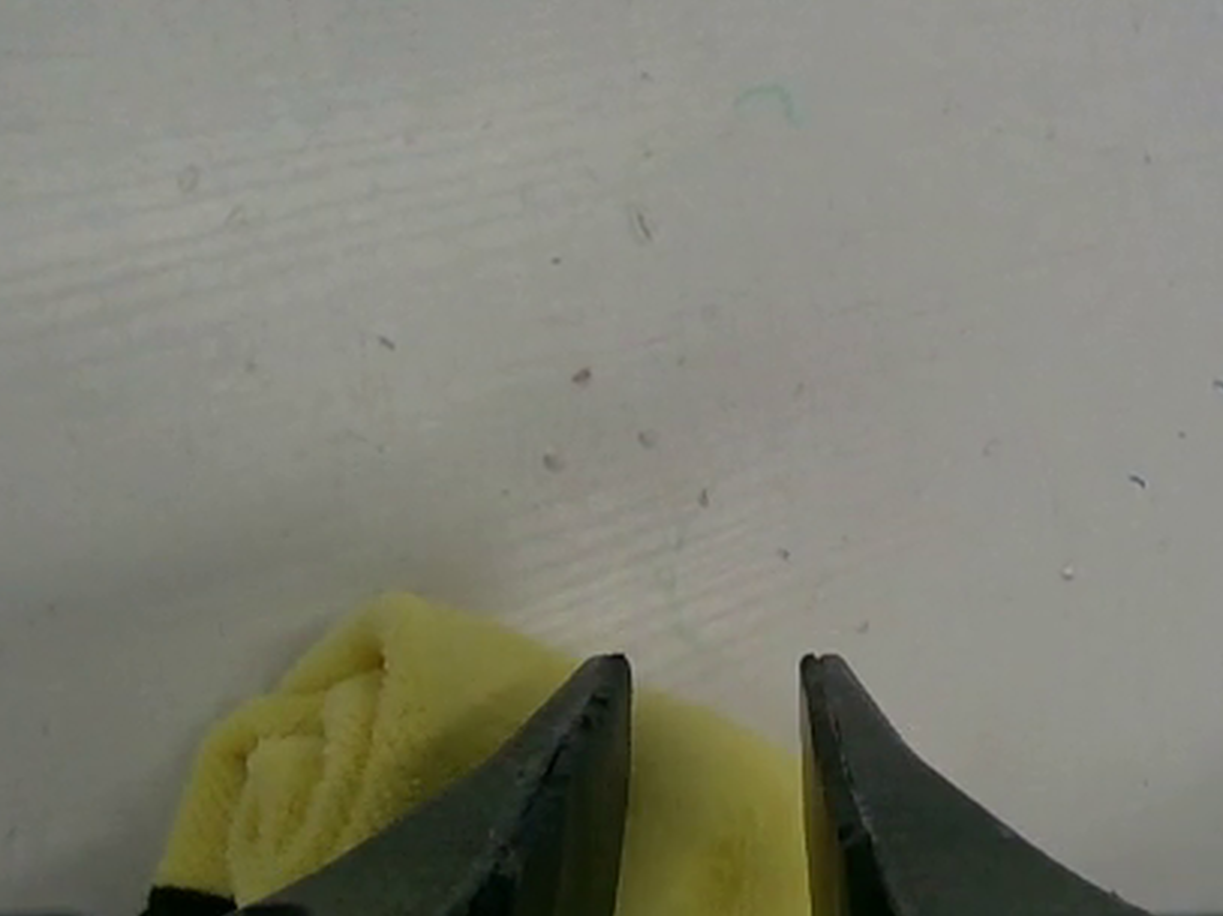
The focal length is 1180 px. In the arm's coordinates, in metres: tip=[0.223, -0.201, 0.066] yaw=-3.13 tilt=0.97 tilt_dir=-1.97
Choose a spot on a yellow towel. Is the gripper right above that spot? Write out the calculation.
Yellow towel: at (413, 689)
Going straight down, the gripper lands at: (553, 624)
Offset right in the image ~ -0.028 m
Offset up in the image ~ -0.007 m
Image right, in the arm's axes = (cos(yaw), sin(yaw)) = (cos(-3.13), sin(-3.13)) = (-1.000, -0.012)
Image up, in the arm's axes = (-sin(yaw), cos(yaw)) = (0.012, -1.000)
Move = offset right * image right + offset up * image up = -0.028 * (-1.000, -0.012) + (-0.007) * (0.012, -1.000) = (0.028, 0.007) m
New position = tip + move = (0.223, -0.201) + (0.028, 0.007) = (0.251, -0.194) m
Length of the move = sqrt(0.028**2 + 0.007**2) = 0.029 m
Lined up (within 0.02 m)? 0.029 >= 0.02, so no
